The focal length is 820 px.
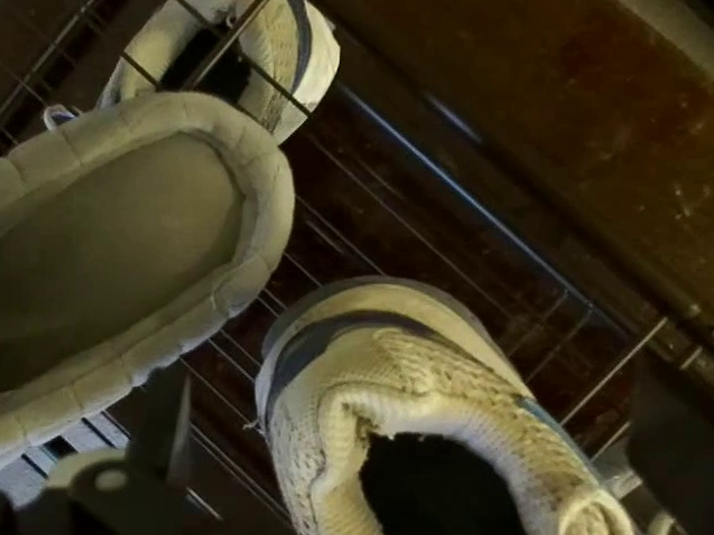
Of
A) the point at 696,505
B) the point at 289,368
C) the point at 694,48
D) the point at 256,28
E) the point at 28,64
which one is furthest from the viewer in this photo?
the point at 694,48

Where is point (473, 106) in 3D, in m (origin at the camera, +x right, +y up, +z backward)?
(0.041, 0.058, -0.308)

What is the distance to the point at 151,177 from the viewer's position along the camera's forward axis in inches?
11.17

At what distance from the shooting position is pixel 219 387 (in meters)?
0.642

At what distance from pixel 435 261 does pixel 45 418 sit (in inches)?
16.23

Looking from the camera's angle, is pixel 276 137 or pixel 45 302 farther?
pixel 276 137

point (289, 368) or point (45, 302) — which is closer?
point (289, 368)

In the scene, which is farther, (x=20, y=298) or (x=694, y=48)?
(x=694, y=48)

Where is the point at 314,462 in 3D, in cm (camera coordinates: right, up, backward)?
(-1.2, -5.3, -22.2)

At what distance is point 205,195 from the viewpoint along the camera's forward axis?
28.6 centimetres

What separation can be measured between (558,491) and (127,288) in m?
0.156

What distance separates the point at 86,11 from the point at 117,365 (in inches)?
16.75

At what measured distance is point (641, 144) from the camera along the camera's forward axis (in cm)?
62.1

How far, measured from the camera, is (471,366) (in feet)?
0.797

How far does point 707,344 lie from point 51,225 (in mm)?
237

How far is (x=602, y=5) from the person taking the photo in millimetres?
618

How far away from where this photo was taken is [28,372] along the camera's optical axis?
27.6 centimetres

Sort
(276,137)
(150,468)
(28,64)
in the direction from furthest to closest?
(28,64) > (276,137) > (150,468)

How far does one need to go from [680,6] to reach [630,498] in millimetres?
1142

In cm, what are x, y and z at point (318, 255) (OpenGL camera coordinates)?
(-3.1, 0.9, -63.3)

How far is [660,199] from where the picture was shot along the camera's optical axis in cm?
62.2

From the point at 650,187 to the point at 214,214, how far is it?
1.394 ft

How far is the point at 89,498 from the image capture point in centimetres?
10.6
